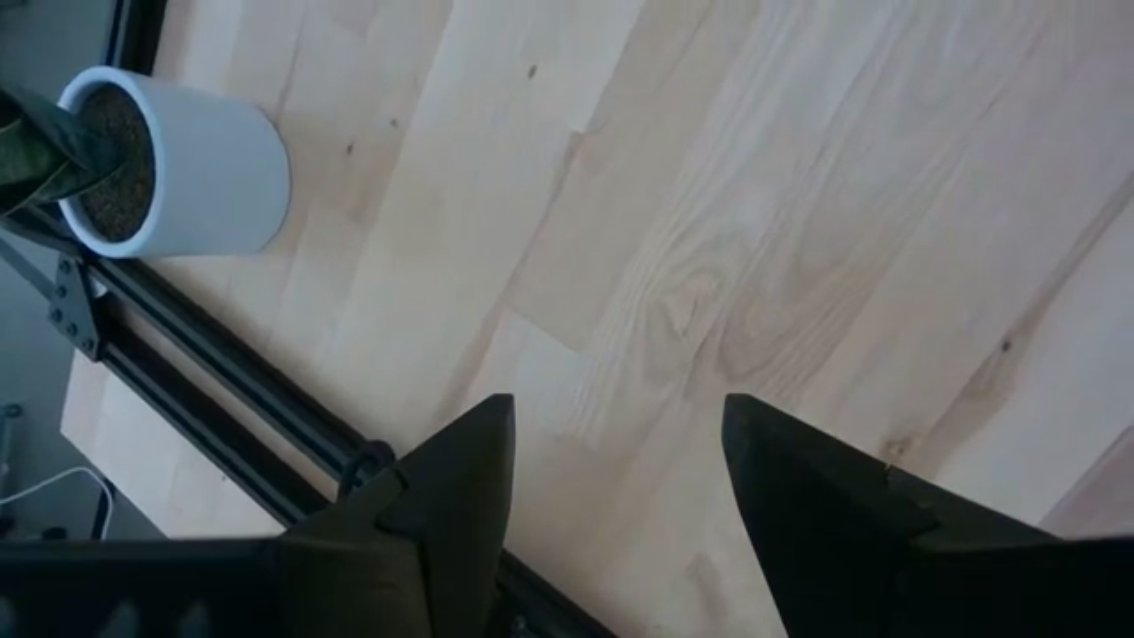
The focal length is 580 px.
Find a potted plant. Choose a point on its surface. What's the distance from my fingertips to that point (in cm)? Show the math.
Where the fingertips would meet: pixel (624, 424), depth ≈ 11.0 cm
Potted plant: pixel (155, 156), depth ≈ 27.4 cm
Forward = object depth - fingertip depth = 27.4 - 11.0 = 16.4 cm
Right of the fingertips ≈ -21.1 cm
Down from the fingertips ≈ -10.0 cm
Distance = √(forward² + right² + down²) = √(16.4² + (-21.1)² + (-10.0)²) = 28.5 cm
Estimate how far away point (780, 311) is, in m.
0.24
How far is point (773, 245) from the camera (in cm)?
23.9
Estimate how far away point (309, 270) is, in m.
0.34
